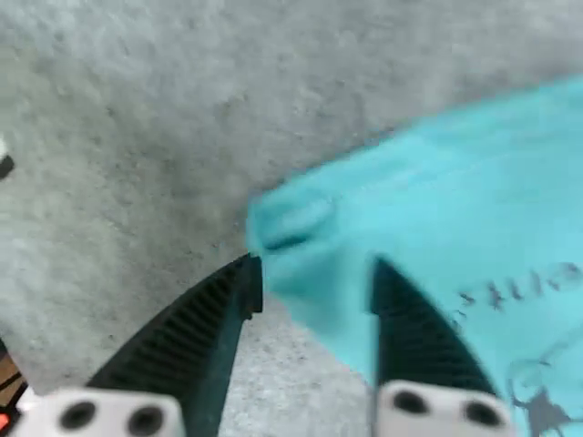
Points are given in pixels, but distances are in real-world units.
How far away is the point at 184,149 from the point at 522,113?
106 mm

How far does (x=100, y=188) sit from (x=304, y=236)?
78 millimetres

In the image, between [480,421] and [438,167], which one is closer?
[480,421]

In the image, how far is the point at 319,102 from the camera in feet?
0.420

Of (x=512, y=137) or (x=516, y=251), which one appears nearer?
(x=512, y=137)

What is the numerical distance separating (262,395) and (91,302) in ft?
0.350

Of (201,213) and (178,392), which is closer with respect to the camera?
(178,392)

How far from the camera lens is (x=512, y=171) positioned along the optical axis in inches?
5.12

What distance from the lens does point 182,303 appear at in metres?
0.107

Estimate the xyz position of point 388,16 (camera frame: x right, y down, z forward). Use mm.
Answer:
(28, -53, 112)

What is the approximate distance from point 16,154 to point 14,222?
0.034 m

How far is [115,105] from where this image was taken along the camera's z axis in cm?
13.4

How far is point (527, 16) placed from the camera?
10.9cm

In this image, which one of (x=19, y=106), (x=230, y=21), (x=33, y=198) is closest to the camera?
(x=230, y=21)

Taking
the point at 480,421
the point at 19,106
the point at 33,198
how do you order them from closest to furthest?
the point at 480,421, the point at 19,106, the point at 33,198

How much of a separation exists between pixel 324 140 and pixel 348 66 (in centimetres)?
2.5

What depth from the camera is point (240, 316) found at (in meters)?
0.120

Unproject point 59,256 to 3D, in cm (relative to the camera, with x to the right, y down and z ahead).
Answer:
(-9.7, 1.8, 17.7)

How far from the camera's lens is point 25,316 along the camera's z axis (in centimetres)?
20.8

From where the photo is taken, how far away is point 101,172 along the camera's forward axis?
150mm

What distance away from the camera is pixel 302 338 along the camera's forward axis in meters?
0.202

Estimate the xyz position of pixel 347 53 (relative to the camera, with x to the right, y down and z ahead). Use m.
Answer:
(0.017, -0.046, 0.119)

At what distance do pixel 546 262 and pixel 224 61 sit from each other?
0.425 ft
